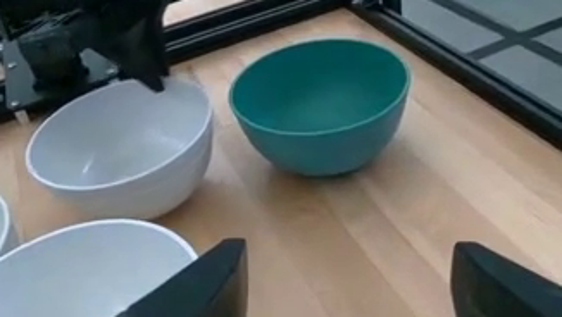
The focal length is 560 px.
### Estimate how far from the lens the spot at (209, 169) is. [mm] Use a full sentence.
From the lens, the spot at (209, 169) is about 510 millimetres away.

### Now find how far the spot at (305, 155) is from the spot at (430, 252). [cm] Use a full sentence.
The real-world distance between the spot at (430, 252) and the spot at (305, 155) is approximately 11.8 centimetres.

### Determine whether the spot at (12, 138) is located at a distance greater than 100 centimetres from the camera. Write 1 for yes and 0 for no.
0

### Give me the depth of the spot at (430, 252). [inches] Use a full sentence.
Along the camera's viewing axis, the spot at (430, 252) is 15.4 inches out.

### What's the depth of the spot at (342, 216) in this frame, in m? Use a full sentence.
The spot at (342, 216) is at a depth of 0.434 metres.

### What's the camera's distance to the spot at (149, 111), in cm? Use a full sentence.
Along the camera's viewing axis, the spot at (149, 111) is 51.8 centimetres out.

